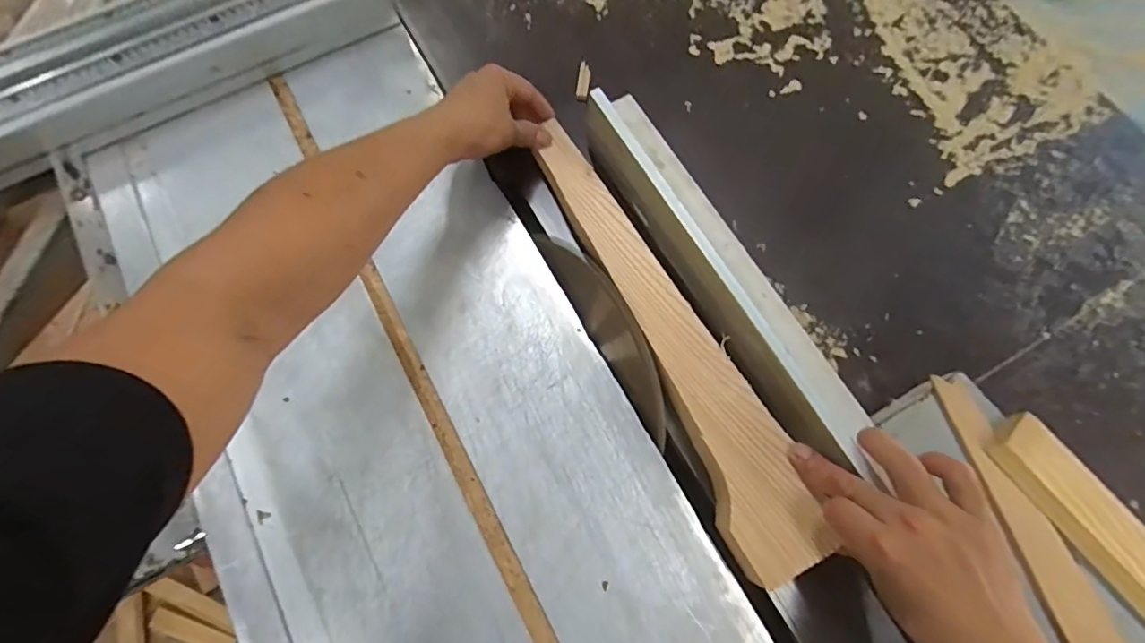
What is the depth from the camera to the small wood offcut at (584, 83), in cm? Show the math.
Opposite edges: (586, 62), (580, 100)
Actual size across the view ≈ 4.4 cm
Apparent size = √((586 − 580)² + (100 − 62)²) = 38 px
Focal length ≈ 520 px
Distance = focal length × actual size / apparent size = 520 × 4.4 / 38 = 60.2 cm
